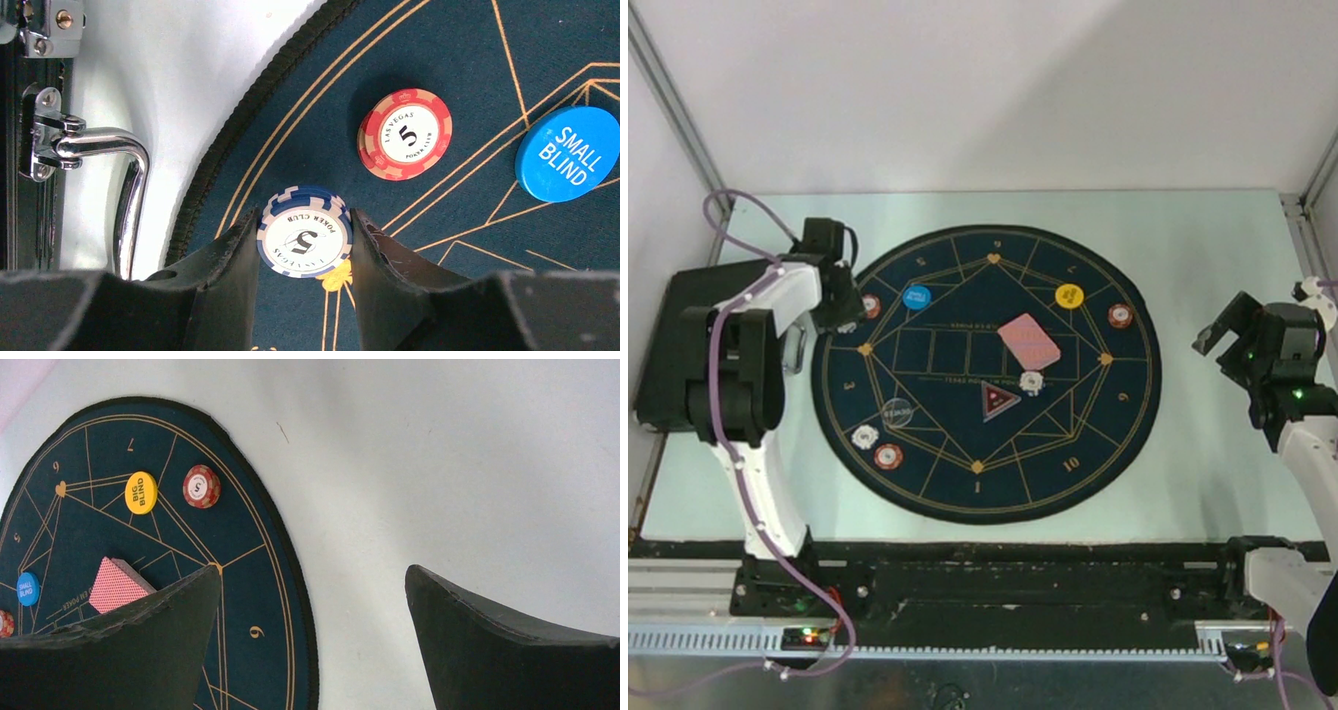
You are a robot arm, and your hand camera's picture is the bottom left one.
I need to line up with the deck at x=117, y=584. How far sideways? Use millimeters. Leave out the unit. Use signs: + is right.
-228

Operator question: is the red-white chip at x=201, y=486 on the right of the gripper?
Nope.

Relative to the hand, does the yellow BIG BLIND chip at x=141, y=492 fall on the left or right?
left

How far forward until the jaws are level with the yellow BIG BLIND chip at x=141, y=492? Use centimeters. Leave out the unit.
19.0

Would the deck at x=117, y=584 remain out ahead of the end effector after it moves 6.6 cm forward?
Yep.

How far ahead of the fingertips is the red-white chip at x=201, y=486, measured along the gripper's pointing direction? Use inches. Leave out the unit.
6.3

